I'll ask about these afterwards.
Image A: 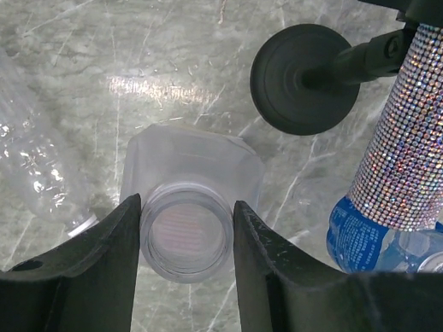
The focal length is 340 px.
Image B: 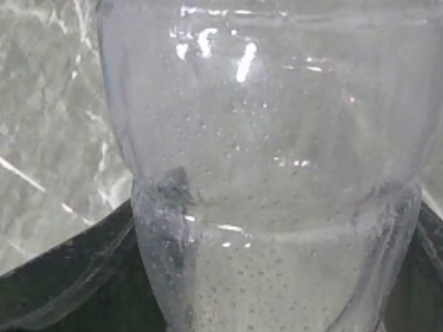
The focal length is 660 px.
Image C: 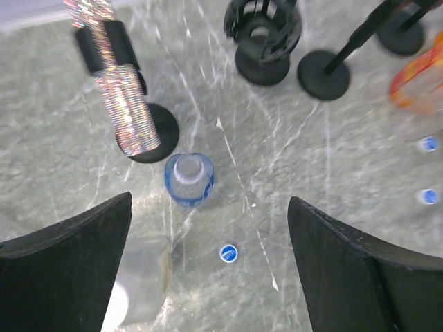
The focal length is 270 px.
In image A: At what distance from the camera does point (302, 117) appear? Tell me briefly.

34.2 cm from the camera.

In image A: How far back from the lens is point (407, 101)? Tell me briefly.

Roughly 13.9 cm from the viewpoint.

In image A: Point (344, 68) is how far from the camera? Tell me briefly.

The depth is 23.0 cm.

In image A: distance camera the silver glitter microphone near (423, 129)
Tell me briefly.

Approximately 13.7 cm.

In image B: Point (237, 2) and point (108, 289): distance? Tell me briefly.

Straight line: 4.2 cm.

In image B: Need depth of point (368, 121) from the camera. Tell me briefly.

Roughly 8.0 cm.

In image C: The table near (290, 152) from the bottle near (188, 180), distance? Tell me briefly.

roughly 27.9 cm

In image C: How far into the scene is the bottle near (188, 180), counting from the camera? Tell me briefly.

Depth: 28.9 cm.

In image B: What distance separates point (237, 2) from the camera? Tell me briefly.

Maybe 7.5 cm.

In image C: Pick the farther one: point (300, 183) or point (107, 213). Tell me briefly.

Point (300, 183) is more distant.

